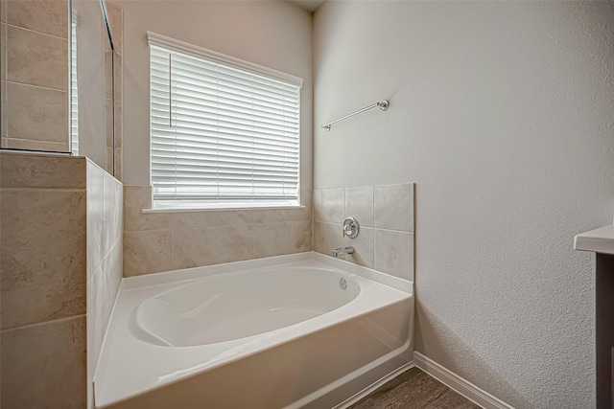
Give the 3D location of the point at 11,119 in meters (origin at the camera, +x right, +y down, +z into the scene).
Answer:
(-0.84, -0.24, 0.73)

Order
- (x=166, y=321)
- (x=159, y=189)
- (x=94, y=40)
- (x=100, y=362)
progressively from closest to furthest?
(x=100, y=362) → (x=94, y=40) → (x=166, y=321) → (x=159, y=189)

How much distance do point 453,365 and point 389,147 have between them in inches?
50.1

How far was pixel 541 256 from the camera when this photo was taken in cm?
103

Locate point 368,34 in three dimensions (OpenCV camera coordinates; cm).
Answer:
(44, -120, 181)

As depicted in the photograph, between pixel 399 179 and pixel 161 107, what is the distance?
1656 millimetres

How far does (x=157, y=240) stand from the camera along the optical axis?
172 centimetres

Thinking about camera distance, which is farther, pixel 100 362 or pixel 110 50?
pixel 110 50

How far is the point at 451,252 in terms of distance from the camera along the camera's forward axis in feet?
4.43

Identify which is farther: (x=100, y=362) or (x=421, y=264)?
(x=421, y=264)

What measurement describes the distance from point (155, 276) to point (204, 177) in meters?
0.75

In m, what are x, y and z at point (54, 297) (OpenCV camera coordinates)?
(-0.61, 0.22, 0.62)

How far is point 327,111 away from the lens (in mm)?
2195

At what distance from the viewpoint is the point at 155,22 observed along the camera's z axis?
5.55 feet

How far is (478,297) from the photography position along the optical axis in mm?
1241

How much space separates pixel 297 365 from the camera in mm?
1084

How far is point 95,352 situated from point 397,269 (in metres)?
1.48

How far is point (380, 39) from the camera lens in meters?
1.73

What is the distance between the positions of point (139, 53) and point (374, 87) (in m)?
1.55

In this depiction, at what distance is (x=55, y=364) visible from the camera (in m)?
0.62

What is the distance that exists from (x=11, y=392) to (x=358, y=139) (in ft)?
6.22

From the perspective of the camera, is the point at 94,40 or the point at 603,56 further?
the point at 94,40

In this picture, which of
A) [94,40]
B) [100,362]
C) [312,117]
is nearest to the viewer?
[100,362]
